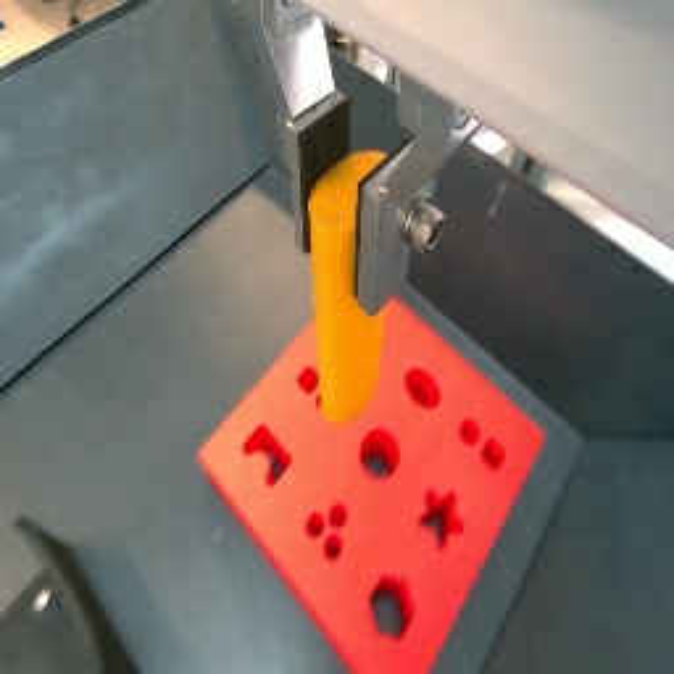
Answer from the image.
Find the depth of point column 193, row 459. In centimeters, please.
around 41.9 centimeters
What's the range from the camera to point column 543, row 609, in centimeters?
around 34.5 centimeters
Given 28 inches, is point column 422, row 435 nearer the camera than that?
yes
